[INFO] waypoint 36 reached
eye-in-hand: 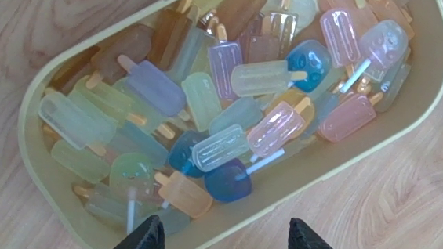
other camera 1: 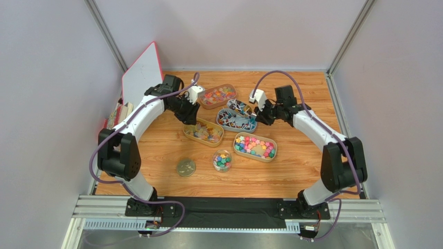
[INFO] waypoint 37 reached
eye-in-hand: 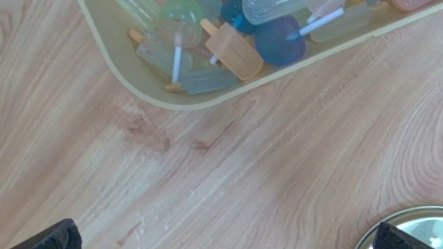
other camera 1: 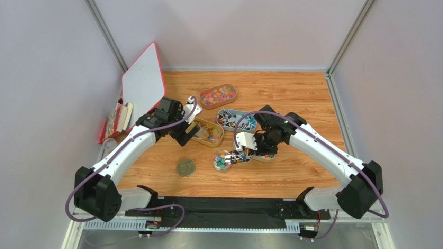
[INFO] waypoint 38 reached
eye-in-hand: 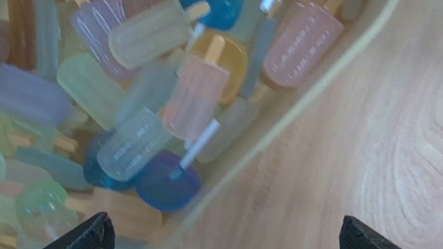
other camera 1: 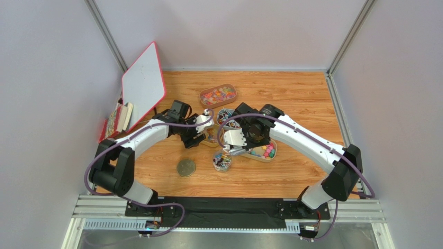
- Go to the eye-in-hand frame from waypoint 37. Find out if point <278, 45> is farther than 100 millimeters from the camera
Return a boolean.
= true
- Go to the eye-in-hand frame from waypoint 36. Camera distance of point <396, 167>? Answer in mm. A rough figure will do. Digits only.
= 284
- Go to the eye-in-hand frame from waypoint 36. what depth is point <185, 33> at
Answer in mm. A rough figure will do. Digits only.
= 231
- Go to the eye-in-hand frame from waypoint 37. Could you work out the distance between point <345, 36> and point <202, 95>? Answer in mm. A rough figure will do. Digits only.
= 75
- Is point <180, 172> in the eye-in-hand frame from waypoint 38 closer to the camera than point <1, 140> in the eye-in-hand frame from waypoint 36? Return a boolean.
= true
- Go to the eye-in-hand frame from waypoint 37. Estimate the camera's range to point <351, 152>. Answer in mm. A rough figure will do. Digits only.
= 258
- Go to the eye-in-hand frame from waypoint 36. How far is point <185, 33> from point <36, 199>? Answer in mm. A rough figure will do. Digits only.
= 112
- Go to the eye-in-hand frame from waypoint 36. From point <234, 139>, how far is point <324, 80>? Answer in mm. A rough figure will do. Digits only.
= 53
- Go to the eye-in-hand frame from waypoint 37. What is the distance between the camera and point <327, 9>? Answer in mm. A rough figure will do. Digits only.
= 225
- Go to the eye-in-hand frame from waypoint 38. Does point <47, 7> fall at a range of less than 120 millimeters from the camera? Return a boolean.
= false
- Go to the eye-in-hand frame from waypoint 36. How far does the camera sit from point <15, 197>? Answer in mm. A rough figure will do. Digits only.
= 252
